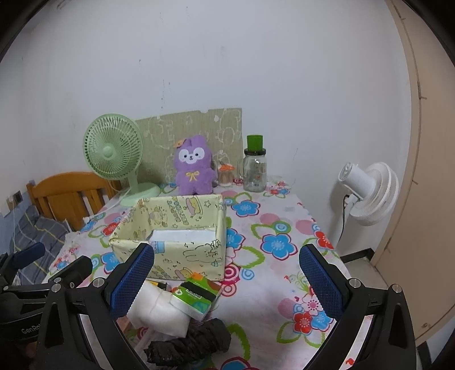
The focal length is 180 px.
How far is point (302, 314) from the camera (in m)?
0.206
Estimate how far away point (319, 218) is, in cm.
82.6
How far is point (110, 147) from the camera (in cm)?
41.7
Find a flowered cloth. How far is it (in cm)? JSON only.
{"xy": [277, 321], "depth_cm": 20.4}
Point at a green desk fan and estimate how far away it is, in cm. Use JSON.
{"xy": [113, 139], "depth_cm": 41.3}
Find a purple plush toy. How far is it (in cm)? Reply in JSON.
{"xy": [195, 176], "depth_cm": 57.1}
